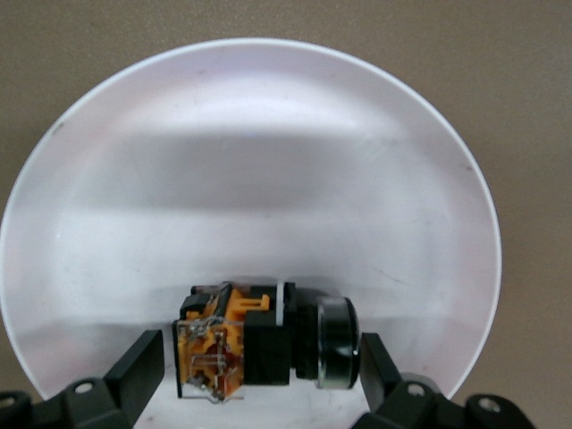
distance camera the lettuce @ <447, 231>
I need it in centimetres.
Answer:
No lettuce in this image
Check whether the distance from the camera to the orange switch @ <238, 343> is below 5 cm. (Y/N)
Answer:
N
